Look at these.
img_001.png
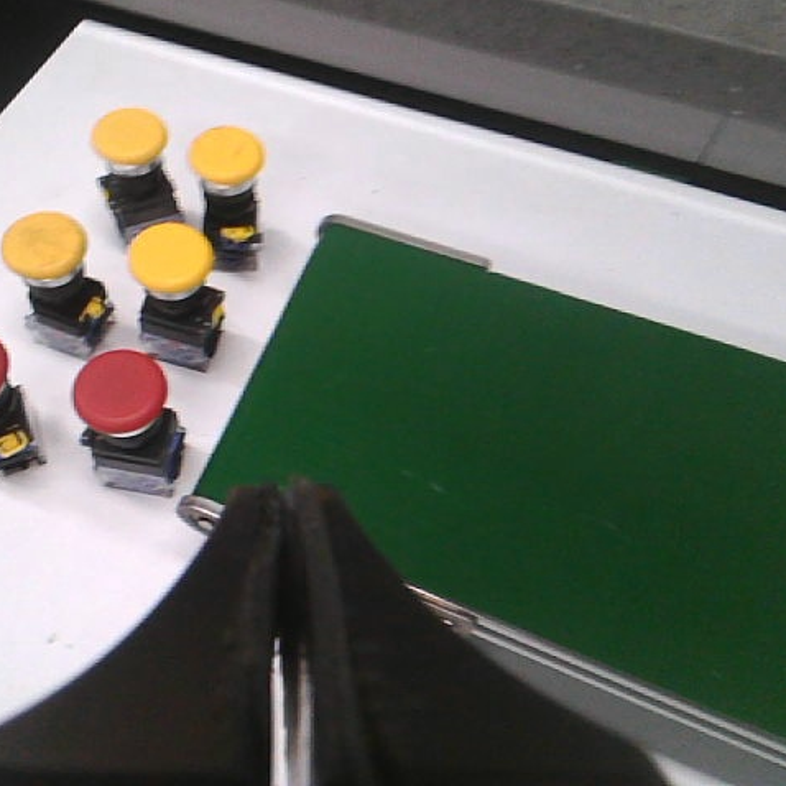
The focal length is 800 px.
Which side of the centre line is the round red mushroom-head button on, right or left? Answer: Left.
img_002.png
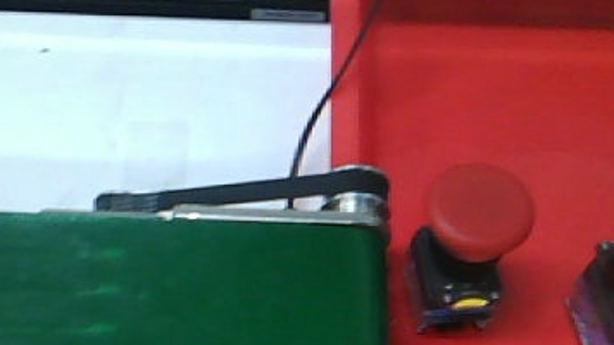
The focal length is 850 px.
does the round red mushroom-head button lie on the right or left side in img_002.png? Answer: Right.
